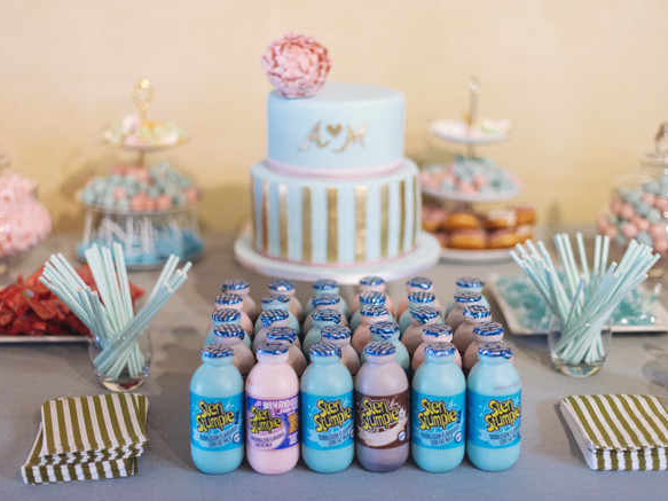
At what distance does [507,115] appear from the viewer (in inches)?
82.5

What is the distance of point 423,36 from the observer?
204cm

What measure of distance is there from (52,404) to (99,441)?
5.8 inches

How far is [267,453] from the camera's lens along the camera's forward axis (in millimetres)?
1004

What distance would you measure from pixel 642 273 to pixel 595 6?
40.2 inches

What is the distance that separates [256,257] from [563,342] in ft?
1.94

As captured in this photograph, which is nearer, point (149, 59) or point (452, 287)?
point (452, 287)

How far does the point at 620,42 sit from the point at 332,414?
1451mm

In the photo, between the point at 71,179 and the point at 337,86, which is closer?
the point at 337,86

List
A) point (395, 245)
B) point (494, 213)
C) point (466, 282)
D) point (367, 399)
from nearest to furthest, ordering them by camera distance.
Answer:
point (367, 399)
point (466, 282)
point (395, 245)
point (494, 213)

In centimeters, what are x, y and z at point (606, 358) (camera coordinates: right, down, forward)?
(44, 17, 135)

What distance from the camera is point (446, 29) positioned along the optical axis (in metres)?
2.04

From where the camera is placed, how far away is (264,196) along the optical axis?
5.05 ft

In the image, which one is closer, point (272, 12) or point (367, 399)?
point (367, 399)

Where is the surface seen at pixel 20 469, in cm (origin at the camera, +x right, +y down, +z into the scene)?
(-39, 27, 103)

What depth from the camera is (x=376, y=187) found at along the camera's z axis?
1.50 metres

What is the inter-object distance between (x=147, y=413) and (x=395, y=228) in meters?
0.60

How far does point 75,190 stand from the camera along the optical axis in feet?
6.88

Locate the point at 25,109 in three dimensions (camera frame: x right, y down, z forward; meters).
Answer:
(-0.75, -0.34, 2.04)

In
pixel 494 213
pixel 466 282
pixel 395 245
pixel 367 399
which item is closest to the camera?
pixel 367 399

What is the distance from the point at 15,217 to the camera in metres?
1.61

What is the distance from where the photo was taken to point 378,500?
0.97m

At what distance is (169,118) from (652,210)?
1.13 m
